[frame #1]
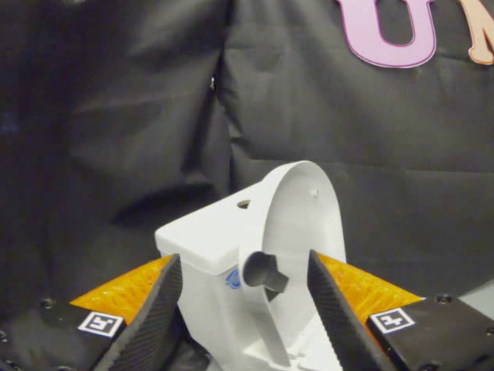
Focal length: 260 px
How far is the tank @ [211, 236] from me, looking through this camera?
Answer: approximately 32.1 centimetres
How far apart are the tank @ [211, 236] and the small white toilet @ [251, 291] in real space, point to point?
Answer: approximately 10.5 centimetres
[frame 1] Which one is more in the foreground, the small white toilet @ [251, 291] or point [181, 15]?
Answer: the small white toilet @ [251, 291]
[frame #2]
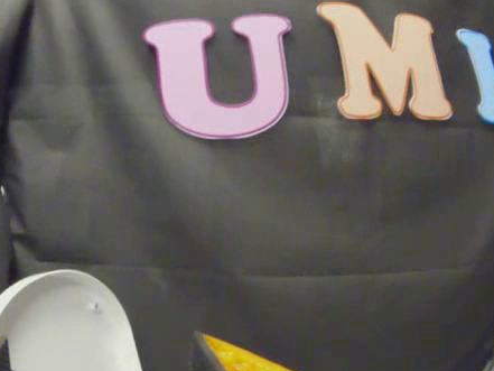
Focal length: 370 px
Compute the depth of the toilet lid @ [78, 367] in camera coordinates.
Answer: approximately 46.0 centimetres
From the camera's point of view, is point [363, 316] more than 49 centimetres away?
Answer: yes
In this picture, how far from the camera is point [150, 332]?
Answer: approximately 73.3 centimetres
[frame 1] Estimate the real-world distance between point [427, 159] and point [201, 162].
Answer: approximately 61.1 centimetres
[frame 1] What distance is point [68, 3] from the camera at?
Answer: approximately 22.0 centimetres
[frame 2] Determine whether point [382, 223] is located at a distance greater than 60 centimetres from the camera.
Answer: yes
